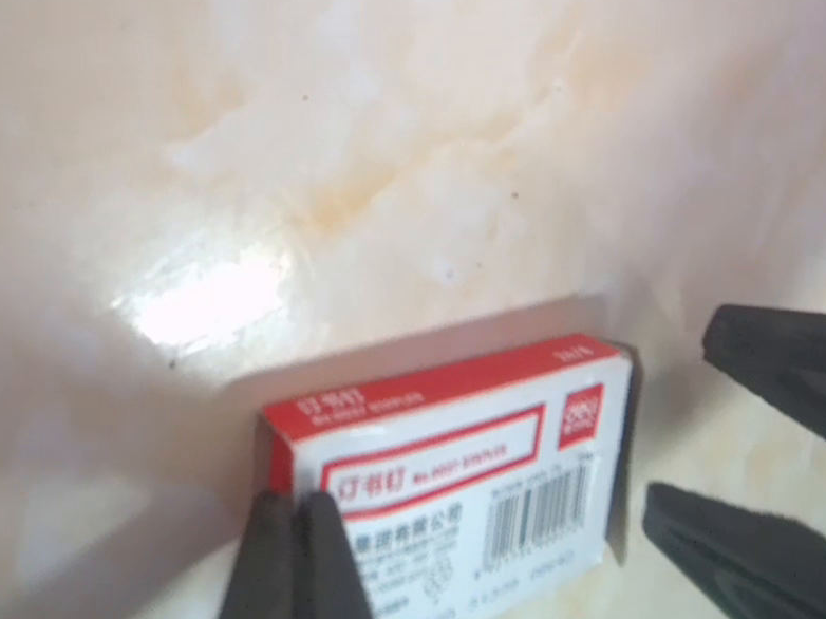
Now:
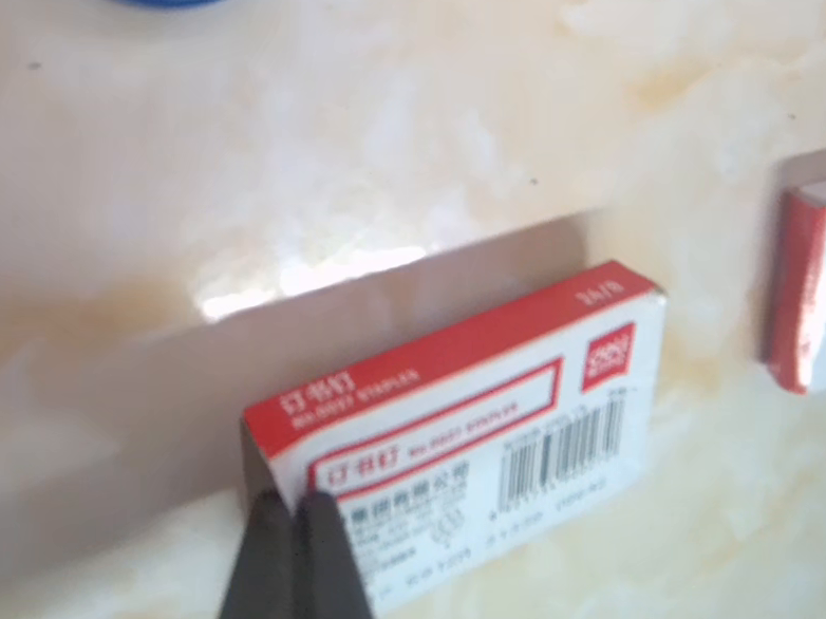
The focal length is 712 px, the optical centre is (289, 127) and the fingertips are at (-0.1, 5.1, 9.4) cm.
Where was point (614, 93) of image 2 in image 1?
[266, 231]
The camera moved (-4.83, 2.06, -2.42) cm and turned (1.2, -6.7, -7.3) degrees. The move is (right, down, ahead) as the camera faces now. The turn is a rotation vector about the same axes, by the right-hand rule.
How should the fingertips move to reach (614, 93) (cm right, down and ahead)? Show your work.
Match in image 1: (266, 231)
Lens distortion: small
Corrected for the turn = (266, 231) rotated by (-1.2, 6.7, 7.3) degrees = (335, 248)
Shift in x = 335 - 614 = -279 px
Pixels from centre = 335 - 289 = 46 px
Depth = (focal length * move right - pixels from centre * move ahead) / shift = (712 * (-4.83) - 46 * (-2.42)) / (-279) = (-3438.96 - (-111.32)) / (-279) = -3327.64 / (-279) = 11.9 cm
Right of the camera = (x - centre x) * depth / focal length = (614 - 289) * 11.9 / 712 = 5.4 cm
Down from the camera = (y - centre y) * depth / focal length = (93 - 127) * 11.9 / 712 = -0.6 cm
Offset = (right, down, depth) - fingertips = (5.4, -0.6, 11.9) - (-0.1, 5.1, 9.4) = (5.5, -5.7, 2.5) cm
If I closed now, would that point be between the fingertips? no
